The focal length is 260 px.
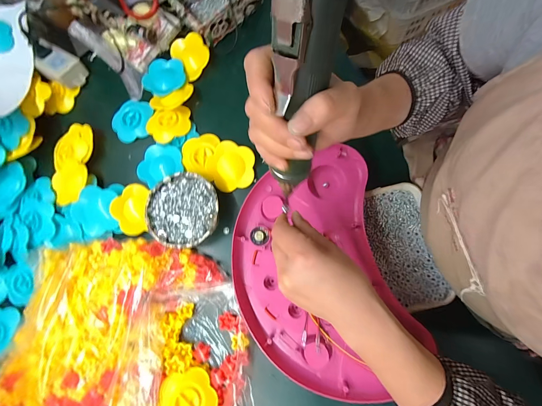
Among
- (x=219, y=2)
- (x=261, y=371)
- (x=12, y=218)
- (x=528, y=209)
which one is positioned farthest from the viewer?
(x=219, y=2)

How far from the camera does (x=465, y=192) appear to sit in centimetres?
23.1

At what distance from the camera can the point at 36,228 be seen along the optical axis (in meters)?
0.439

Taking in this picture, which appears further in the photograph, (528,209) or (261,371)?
(261,371)

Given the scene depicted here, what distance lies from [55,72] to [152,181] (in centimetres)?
28.6

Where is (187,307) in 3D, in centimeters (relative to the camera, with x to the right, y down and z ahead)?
(-12.9, 16.2, 40.5)

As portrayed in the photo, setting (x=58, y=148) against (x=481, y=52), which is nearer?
(x=481, y=52)

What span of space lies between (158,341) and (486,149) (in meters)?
0.460

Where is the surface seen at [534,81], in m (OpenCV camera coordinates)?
(0.185, -0.086, 0.184)

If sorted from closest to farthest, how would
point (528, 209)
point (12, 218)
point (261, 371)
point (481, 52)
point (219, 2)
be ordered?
point (528, 209), point (481, 52), point (261, 371), point (12, 218), point (219, 2)

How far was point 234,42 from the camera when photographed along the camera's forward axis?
1.610 feet

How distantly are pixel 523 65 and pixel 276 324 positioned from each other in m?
0.371

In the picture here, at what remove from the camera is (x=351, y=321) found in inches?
9.59

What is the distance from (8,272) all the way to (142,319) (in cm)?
27.7

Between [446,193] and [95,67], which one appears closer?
[446,193]

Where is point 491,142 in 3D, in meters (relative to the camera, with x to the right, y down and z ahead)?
(0.175, -0.048, 0.208)

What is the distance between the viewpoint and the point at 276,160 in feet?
0.728

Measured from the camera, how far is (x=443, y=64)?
0.285m

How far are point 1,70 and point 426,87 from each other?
2.289 feet

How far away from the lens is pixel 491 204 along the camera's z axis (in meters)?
0.209

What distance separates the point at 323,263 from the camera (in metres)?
0.233

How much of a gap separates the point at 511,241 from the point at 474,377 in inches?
6.06

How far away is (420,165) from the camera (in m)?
0.401
